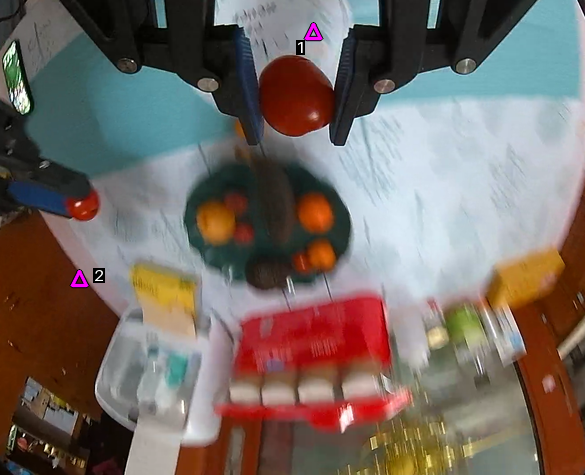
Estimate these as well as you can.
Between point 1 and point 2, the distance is 205.7 cm.
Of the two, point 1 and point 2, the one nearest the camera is point 1.
